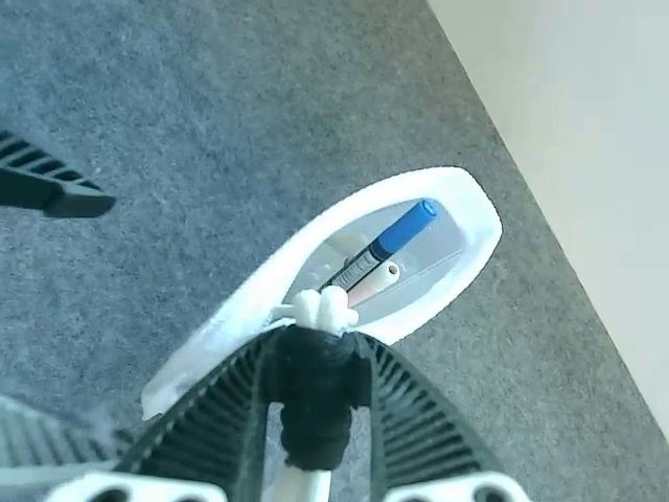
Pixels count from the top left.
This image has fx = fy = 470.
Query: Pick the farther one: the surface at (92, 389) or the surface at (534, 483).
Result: surface at (534, 483)
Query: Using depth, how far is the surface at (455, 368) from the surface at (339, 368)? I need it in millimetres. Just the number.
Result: 307
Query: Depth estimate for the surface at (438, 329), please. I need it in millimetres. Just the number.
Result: 393
